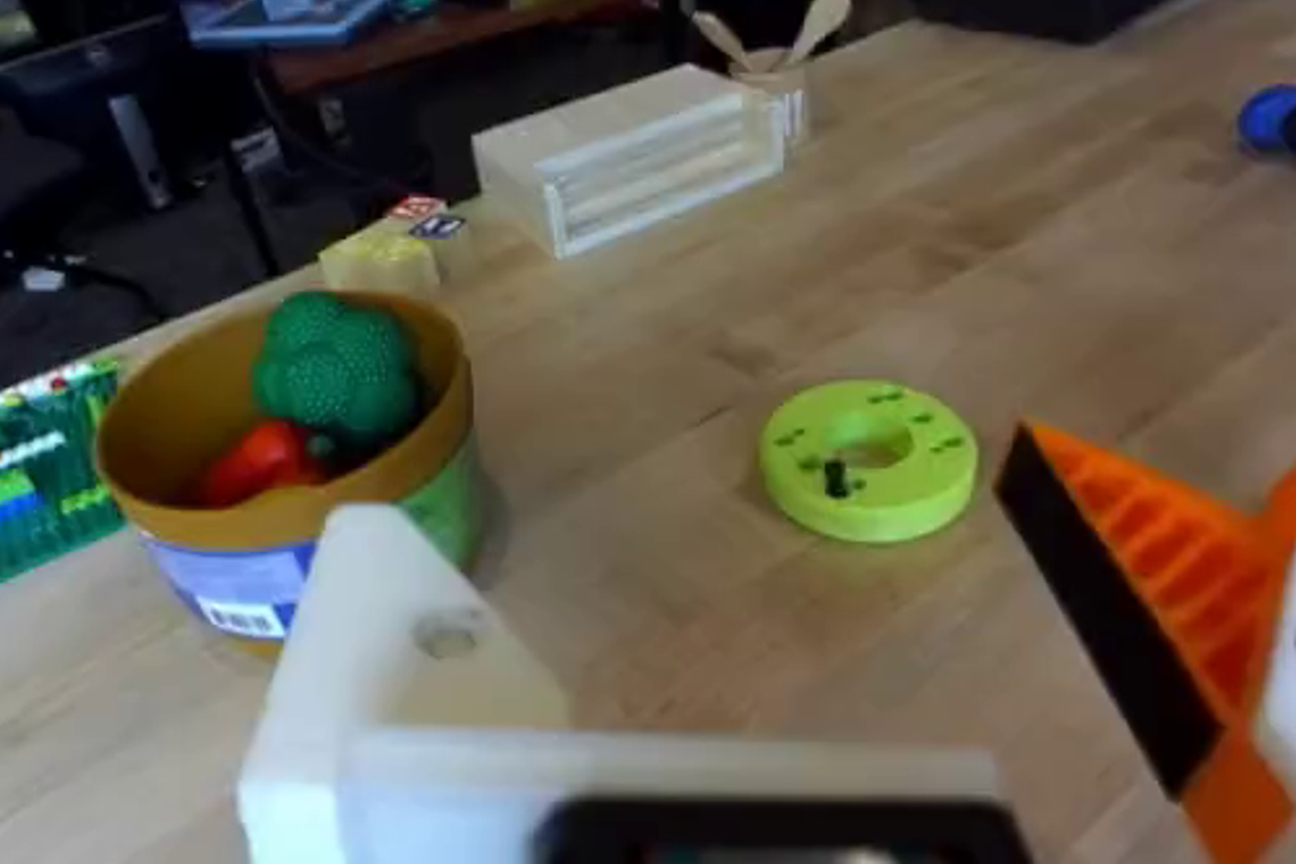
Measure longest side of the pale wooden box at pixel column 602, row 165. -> About 21.0 cm.
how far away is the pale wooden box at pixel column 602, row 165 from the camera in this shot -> About 63.9 cm.
